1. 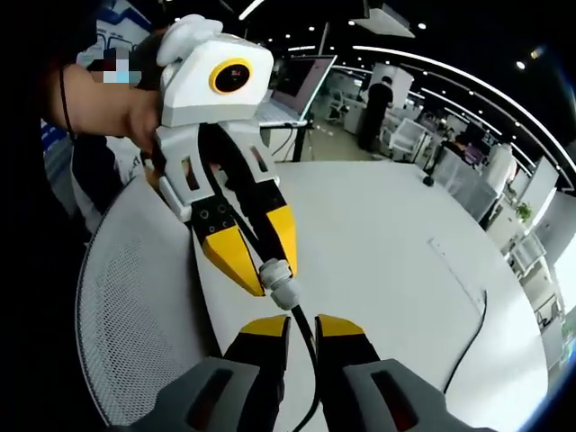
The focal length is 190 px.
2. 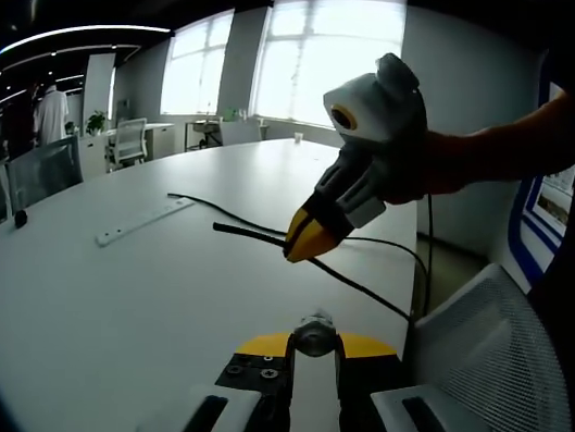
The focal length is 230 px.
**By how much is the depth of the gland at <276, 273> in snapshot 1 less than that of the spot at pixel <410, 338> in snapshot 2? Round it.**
16 cm

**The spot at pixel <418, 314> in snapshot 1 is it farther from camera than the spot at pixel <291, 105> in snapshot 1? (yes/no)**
No

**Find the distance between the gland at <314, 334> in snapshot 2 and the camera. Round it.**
11 cm

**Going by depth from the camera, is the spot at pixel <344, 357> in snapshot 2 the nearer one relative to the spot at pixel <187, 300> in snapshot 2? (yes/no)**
Yes

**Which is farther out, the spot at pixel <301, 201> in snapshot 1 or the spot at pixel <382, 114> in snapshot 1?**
The spot at pixel <382, 114> in snapshot 1

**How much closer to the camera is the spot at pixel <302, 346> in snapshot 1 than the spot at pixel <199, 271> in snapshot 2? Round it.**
13 cm

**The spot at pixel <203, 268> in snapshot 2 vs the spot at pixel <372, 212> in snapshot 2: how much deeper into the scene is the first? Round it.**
19 cm

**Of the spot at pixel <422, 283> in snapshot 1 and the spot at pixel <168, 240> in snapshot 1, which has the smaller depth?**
The spot at pixel <168, 240> in snapshot 1

